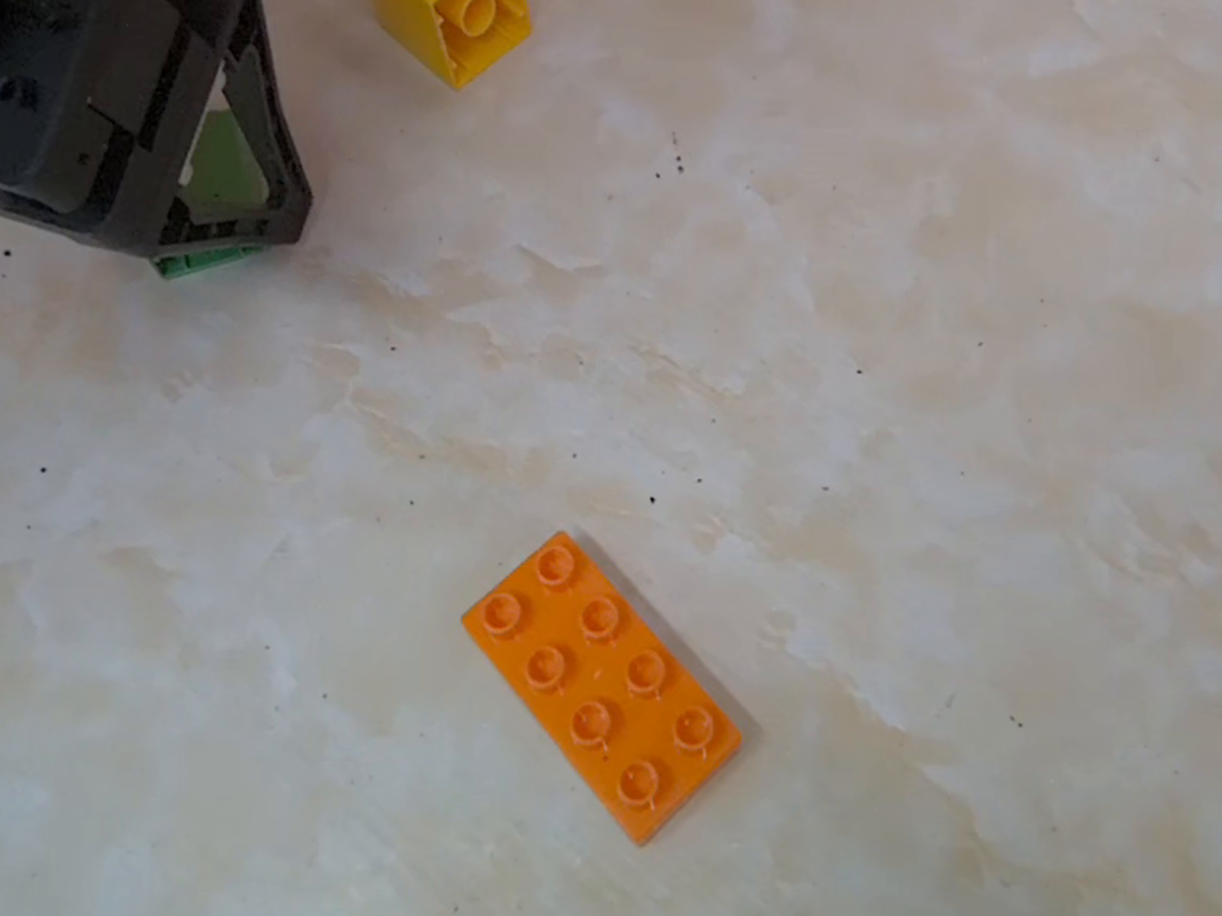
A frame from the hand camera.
Tell me the actual length of the orange plate @ column 601, row 679. Report lengths in inches. Return JSON.

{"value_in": 2.5}

From this vantage point, how far off is the orange plate @ column 601, row 679 in inches? Return JSON.

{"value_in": 9.6}

Could you tell me the width of the orange plate @ column 601, row 679 in inches? Return JSON.

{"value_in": 1.2}

